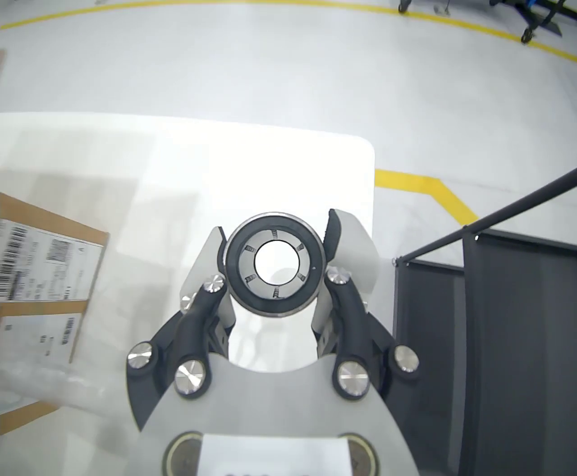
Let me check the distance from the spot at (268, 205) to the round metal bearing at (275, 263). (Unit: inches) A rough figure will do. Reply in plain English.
From the spot at (268, 205) to the round metal bearing at (275, 263) it is 3in.
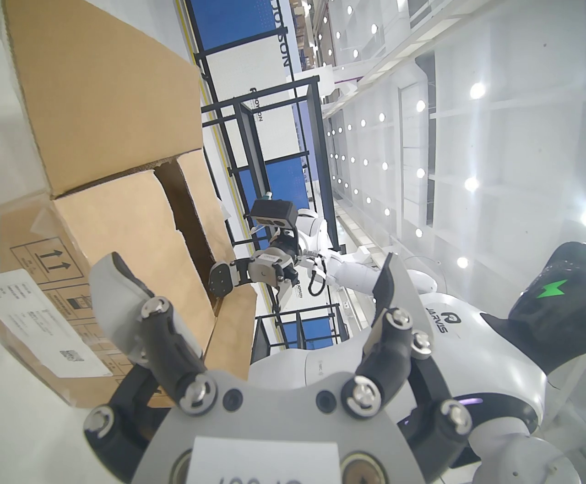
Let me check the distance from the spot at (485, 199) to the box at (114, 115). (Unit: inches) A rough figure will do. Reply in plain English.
From the spot at (485, 199) to the box at (114, 115) it is 226in.
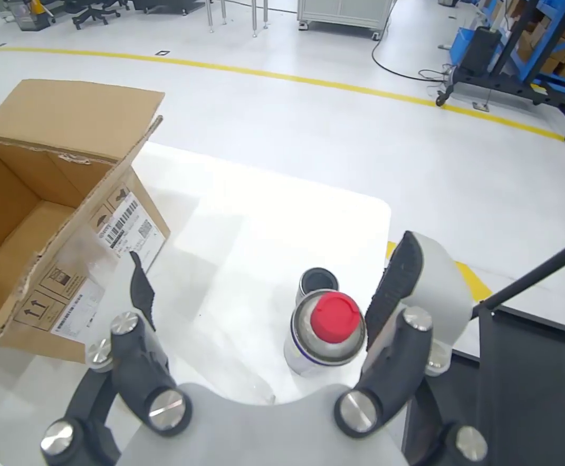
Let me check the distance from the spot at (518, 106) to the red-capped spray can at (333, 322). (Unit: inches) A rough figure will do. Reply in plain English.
From the spot at (518, 106) to the red-capped spray can at (333, 322) it is 114in.
